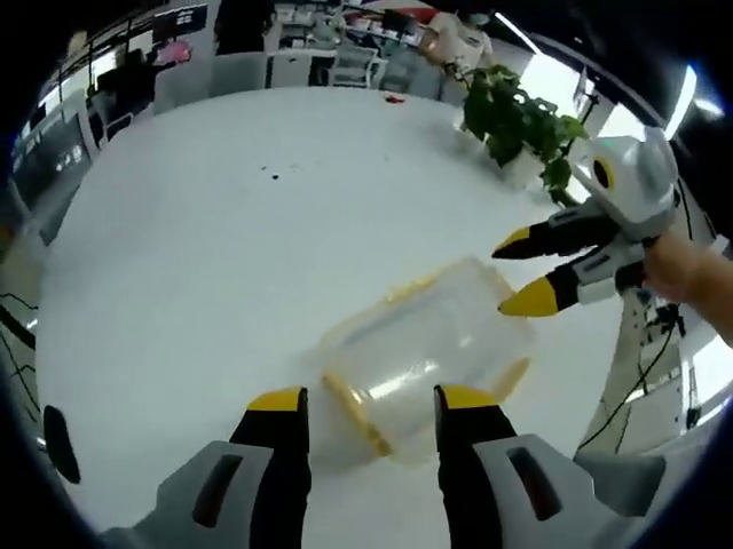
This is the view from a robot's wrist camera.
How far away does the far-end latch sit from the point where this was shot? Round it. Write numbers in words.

far-end latch not found

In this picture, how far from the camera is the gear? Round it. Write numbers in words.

gear not found

